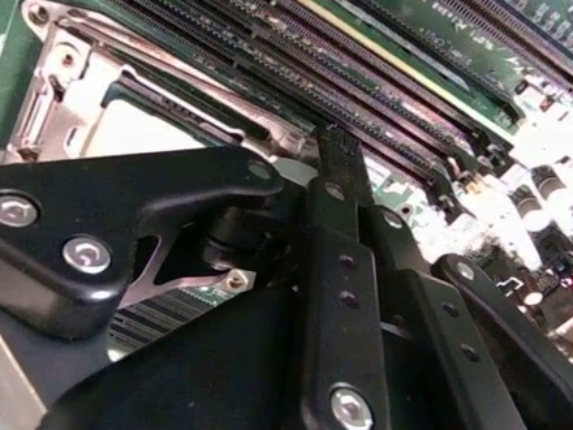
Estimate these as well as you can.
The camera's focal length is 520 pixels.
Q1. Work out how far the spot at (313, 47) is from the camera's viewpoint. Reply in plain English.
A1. The estimated depth of the spot at (313, 47) from the camera is 14.1 centimeters.

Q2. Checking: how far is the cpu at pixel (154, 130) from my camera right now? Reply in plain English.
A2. The estimated depth of the cpu at pixel (154, 130) from the camera is 15.2 centimeters.

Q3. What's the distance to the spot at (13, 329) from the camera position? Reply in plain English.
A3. The camera sees the spot at (13, 329) at a depth of 7.0 centimeters.

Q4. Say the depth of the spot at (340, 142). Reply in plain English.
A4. The depth of the spot at (340, 142) is 14.5 centimeters.

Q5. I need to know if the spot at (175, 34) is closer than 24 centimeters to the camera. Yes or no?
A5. Yes

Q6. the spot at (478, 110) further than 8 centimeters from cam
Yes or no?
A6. Yes

